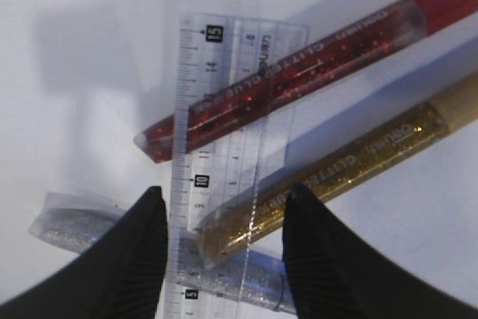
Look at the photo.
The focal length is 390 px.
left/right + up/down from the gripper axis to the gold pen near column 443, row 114 2.8 in right, 0.8 in up
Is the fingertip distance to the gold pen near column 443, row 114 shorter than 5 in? Yes
